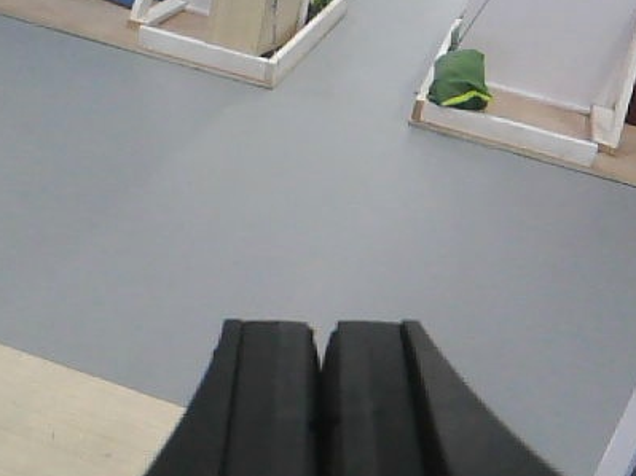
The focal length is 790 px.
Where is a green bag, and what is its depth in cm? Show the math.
Location: (458, 83)
Edge pixels: (434, 74), (483, 81)
Size in the image = sqrt((483 - 434)^2 + (81 - 74)^2) = 49 px
Real size: about 16.9 cm
Depth = focal length * real size / size in the image = 790 * 16.9 / 49 = 272.5 cm
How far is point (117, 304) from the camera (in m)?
1.64
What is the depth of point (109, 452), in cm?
128.1
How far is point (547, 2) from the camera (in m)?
2.97
